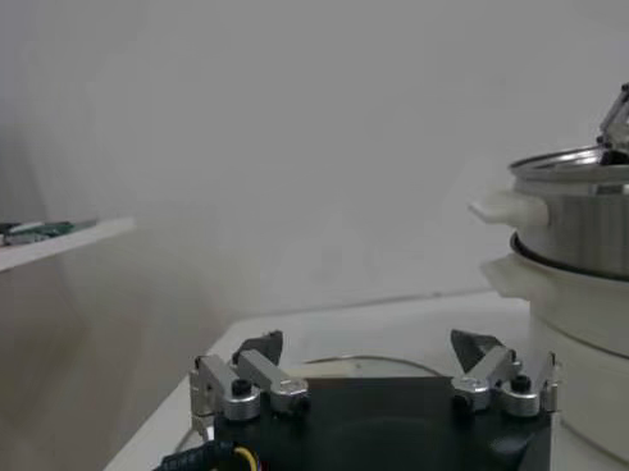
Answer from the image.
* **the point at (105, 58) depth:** 70.0 centimeters
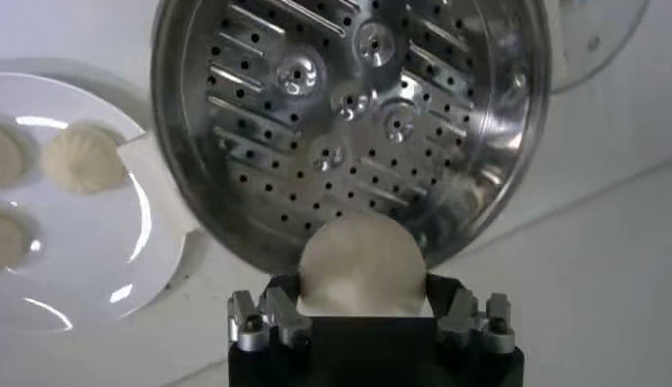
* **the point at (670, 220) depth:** 50.8 centimeters
